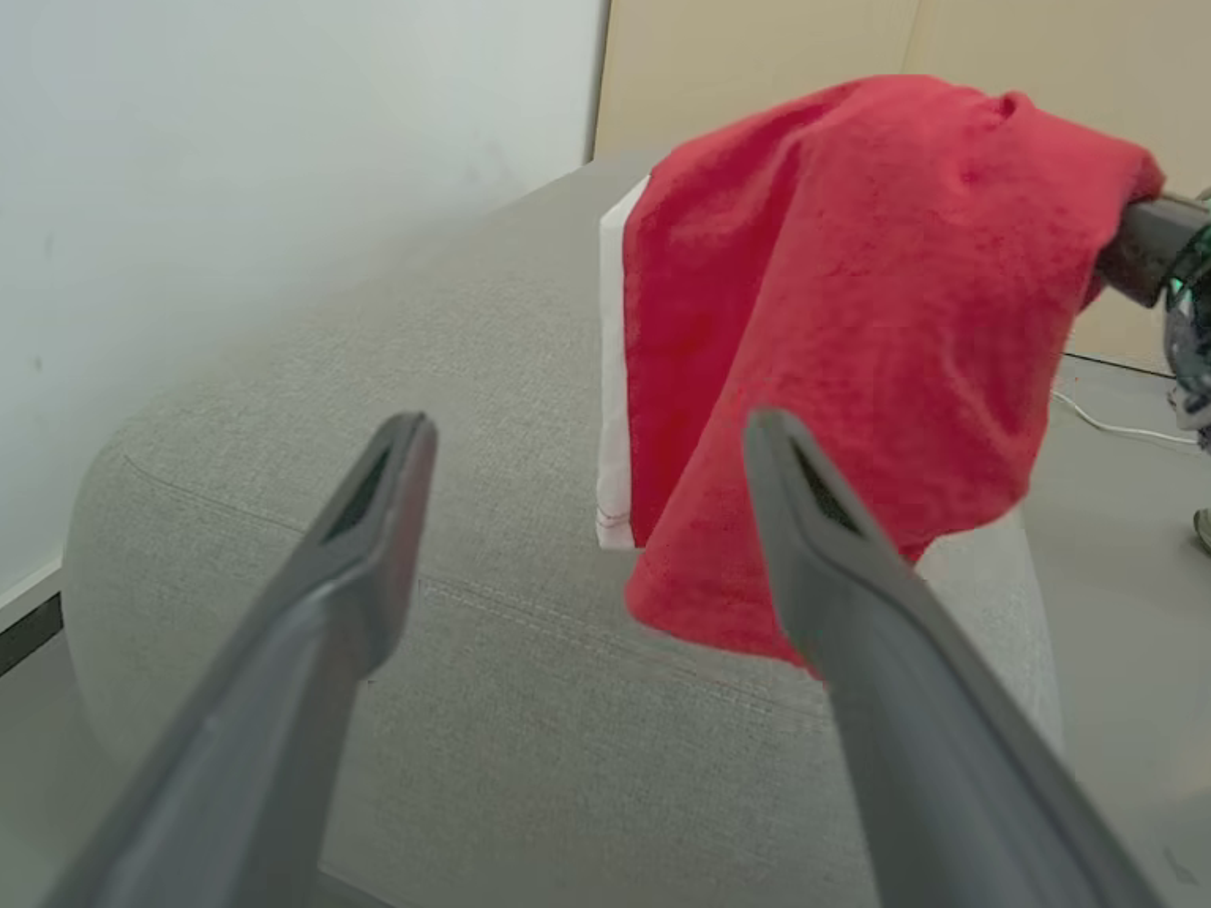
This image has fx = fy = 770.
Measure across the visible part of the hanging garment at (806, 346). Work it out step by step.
Physical span: about 13.4 cm
Edges: (619, 262), (1038, 451)
Span in pixels = sqrt((1038 - 619)^2 + (451 - 262)^2) = 460 px
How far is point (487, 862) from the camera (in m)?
0.384
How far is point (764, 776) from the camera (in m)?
0.330
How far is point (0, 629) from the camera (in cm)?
64.4
